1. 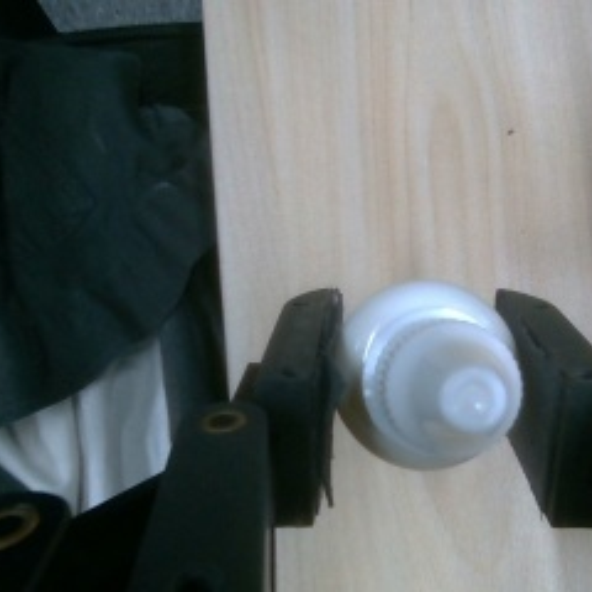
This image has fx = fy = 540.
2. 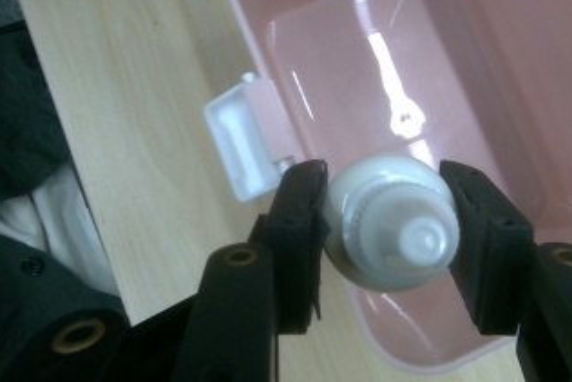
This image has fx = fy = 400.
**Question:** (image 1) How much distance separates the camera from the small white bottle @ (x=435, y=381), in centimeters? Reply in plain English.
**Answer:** Estimated at 7 cm.

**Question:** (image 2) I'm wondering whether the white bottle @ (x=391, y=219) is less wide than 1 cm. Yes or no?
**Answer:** No.

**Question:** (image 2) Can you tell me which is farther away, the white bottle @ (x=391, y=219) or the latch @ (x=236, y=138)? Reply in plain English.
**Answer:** That would be the latch.

